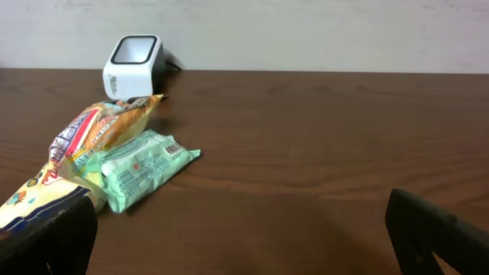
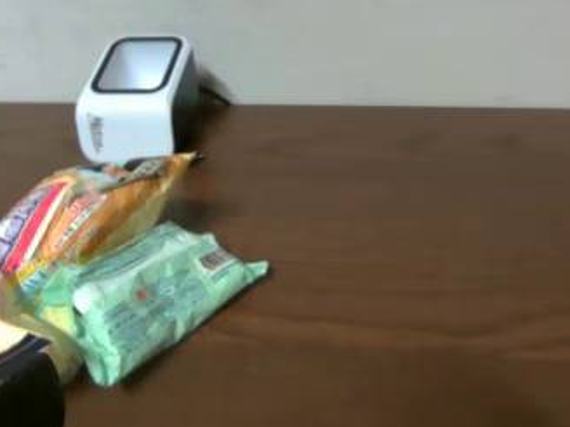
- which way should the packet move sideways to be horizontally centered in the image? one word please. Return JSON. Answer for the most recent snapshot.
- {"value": "right"}
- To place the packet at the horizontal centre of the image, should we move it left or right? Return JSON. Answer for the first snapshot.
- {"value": "right"}
